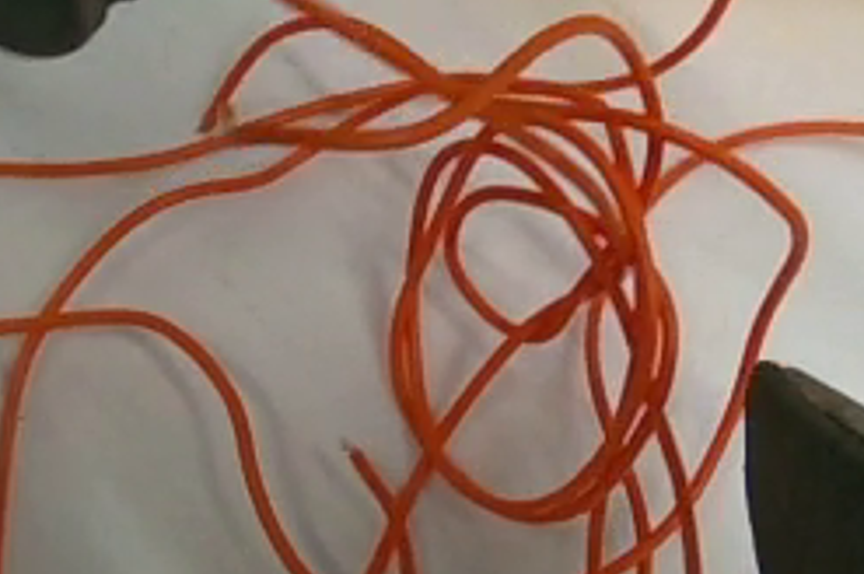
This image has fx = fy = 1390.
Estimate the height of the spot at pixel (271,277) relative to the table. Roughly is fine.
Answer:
0 mm
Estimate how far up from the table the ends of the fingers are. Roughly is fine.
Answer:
25 mm
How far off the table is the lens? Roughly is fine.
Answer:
170 mm
